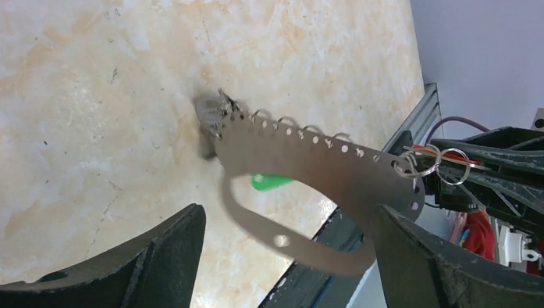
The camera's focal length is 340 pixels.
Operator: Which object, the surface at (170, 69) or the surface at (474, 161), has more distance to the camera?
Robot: the surface at (170, 69)
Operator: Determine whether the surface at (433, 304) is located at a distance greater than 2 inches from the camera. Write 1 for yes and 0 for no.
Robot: 1
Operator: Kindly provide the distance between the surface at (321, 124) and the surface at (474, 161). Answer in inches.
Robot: 9.3 inches
